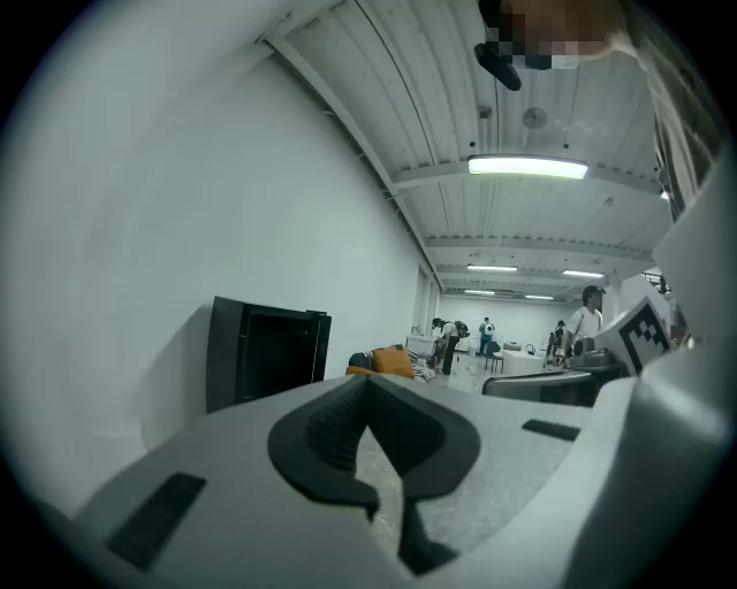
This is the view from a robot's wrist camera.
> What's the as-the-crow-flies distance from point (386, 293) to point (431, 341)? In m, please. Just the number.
1.55
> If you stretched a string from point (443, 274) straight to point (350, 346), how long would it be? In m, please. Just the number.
3.82
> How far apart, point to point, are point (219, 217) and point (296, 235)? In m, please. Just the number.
0.49
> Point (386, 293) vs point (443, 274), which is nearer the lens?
point (386, 293)
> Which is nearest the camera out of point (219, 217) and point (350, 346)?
point (219, 217)
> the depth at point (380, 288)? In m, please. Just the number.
2.13
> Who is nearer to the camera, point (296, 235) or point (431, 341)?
point (296, 235)
